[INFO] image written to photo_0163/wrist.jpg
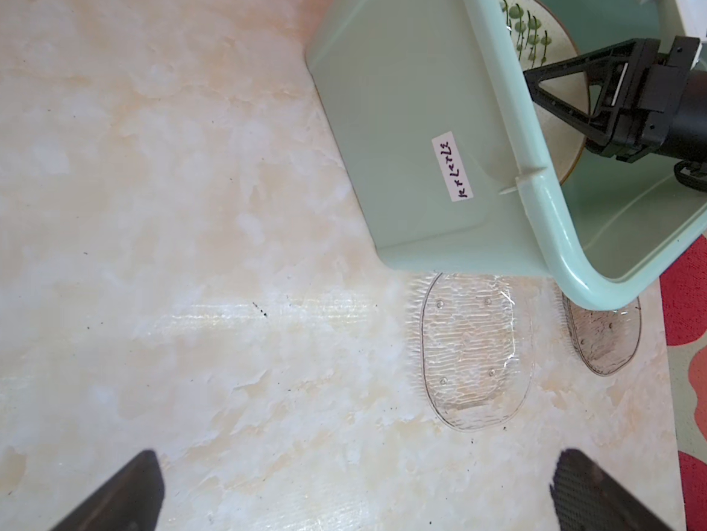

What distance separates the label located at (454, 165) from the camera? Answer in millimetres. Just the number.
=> 231
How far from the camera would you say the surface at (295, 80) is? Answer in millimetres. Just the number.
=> 331
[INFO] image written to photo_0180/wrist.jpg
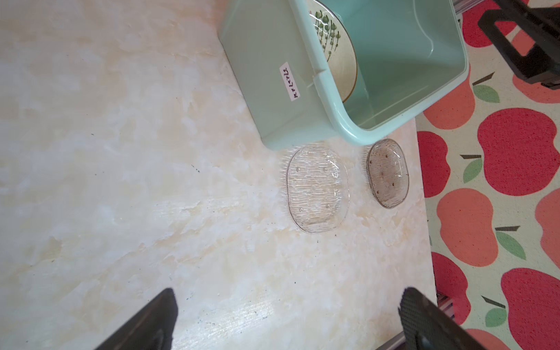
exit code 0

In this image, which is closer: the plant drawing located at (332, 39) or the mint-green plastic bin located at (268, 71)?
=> mint-green plastic bin
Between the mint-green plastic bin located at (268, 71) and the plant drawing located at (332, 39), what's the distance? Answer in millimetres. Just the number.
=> 182
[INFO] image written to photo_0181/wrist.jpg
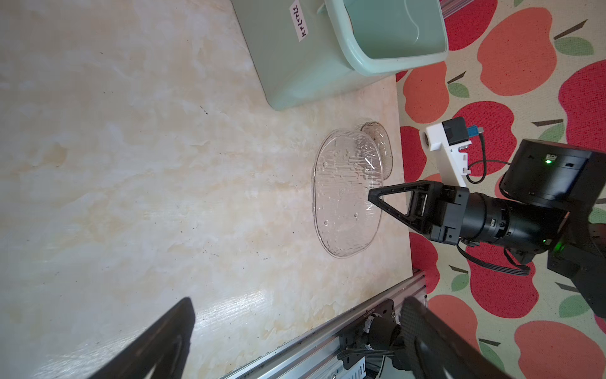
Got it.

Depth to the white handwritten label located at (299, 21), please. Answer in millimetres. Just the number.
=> 257
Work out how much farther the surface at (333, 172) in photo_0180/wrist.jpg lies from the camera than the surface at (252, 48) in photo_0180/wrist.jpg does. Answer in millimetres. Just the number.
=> 163
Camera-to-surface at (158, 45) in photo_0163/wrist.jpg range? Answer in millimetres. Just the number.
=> 283
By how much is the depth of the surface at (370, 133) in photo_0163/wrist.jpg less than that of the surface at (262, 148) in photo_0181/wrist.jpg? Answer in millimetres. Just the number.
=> 63
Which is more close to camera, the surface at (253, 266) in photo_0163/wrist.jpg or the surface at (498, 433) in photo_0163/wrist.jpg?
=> surface at (253, 266) in photo_0163/wrist.jpg
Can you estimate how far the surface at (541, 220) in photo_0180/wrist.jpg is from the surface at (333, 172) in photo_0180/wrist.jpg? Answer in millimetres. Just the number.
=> 469
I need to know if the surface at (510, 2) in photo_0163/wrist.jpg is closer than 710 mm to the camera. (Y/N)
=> Y
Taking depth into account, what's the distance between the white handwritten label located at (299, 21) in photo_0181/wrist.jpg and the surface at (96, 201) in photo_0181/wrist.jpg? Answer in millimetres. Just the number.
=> 301
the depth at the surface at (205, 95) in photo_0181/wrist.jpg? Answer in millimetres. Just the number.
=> 305
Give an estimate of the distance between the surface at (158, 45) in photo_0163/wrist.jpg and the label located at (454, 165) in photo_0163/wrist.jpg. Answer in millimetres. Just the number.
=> 225
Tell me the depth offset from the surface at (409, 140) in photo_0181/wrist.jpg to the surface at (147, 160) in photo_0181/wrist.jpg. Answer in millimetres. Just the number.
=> -464
